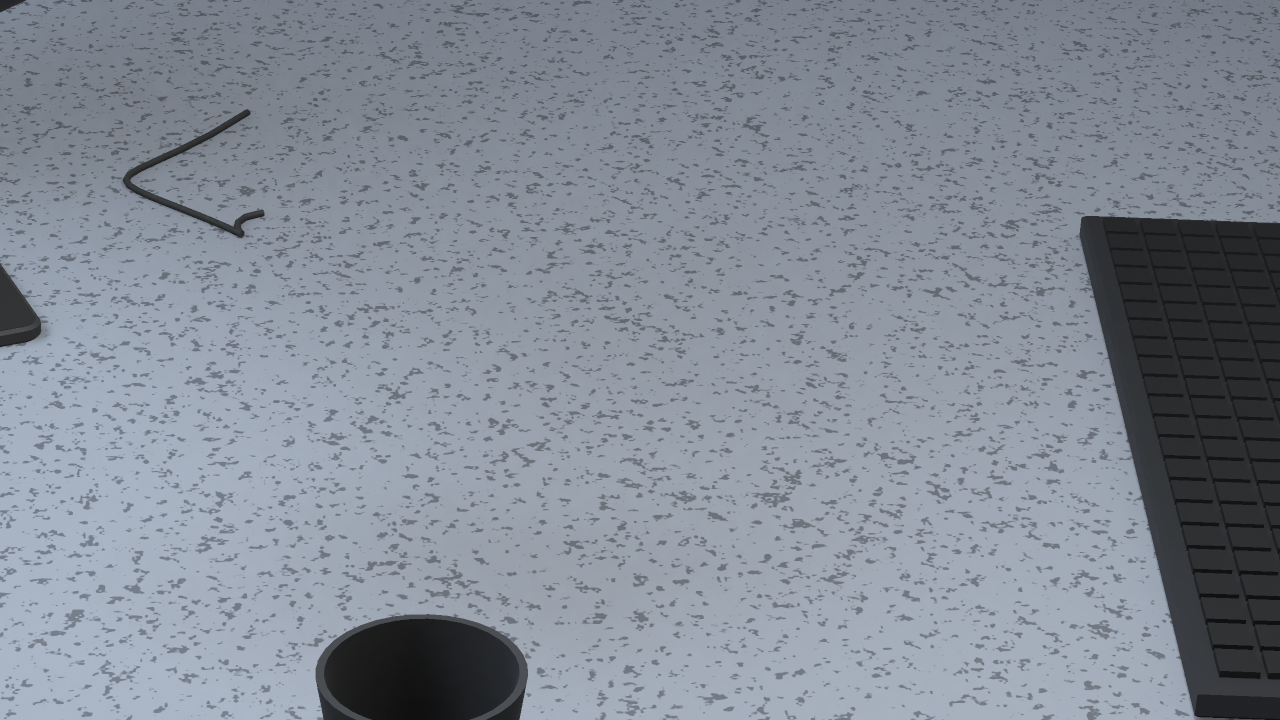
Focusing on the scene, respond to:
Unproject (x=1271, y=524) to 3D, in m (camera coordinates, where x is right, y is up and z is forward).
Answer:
(0.267, -0.069, 1.335)

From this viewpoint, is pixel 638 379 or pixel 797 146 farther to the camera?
pixel 797 146

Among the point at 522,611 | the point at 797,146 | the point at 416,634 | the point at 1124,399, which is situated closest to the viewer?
the point at 416,634

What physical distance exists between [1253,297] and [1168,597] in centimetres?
26.8

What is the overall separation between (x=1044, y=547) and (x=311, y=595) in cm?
31.1

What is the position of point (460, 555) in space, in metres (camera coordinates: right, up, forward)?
(-0.075, -0.082, 1.324)

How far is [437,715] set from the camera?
3.773ft

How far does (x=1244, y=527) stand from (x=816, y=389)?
0.225 metres

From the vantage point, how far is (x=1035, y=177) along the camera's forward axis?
5.520 ft

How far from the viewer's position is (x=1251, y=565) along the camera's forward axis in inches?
51.36

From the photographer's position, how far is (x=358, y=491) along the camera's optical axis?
1368 millimetres

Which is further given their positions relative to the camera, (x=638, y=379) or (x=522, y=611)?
(x=638, y=379)

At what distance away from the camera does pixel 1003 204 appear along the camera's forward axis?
1651 mm

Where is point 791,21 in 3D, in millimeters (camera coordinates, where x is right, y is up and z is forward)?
(90, 200, 1869)

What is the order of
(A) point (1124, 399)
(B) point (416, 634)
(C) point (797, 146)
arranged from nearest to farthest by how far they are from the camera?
(B) point (416, 634) → (A) point (1124, 399) → (C) point (797, 146)

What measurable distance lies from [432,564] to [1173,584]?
306 mm

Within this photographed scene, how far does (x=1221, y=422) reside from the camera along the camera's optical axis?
141.3 centimetres

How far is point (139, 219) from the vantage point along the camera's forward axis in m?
1.601

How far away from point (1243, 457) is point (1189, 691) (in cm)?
17.2

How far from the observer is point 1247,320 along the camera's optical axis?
1.505 m

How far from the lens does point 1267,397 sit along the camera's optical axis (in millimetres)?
1442

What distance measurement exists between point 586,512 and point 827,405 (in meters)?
0.150
